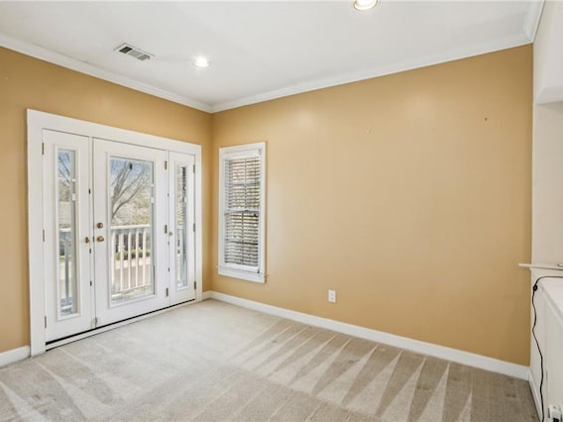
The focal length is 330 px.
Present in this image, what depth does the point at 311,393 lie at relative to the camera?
2.35 metres

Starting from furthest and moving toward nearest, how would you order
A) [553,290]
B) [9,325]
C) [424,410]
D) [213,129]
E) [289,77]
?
[213,129] → [289,77] → [9,325] → [424,410] → [553,290]

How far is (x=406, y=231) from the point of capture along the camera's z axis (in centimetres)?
312

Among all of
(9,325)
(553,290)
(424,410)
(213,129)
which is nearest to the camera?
(553,290)

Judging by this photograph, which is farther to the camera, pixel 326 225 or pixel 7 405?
pixel 326 225

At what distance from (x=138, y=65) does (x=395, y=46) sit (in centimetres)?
243

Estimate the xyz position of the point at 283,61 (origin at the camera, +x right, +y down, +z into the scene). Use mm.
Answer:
(22, -1439, 3147)

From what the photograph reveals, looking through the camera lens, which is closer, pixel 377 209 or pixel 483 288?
pixel 483 288

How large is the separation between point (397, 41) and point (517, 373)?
2.84m

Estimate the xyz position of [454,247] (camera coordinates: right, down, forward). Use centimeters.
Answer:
(151, 32, 290)

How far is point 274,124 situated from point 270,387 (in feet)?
9.35

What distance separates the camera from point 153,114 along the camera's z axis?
3.83 m

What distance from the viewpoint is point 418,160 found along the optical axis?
305cm

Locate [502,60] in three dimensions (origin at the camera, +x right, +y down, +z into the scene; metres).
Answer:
(1.78, -1.22, 2.70)

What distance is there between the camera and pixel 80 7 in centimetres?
224

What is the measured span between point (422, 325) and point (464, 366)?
0.43 m

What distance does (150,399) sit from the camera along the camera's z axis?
2.24 meters

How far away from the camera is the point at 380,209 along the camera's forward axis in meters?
3.26

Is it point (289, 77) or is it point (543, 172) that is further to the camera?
point (289, 77)

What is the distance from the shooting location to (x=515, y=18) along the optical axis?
2.40m

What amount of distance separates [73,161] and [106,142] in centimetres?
40

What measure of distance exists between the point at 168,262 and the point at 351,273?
2214 mm

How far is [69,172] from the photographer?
10.1 ft
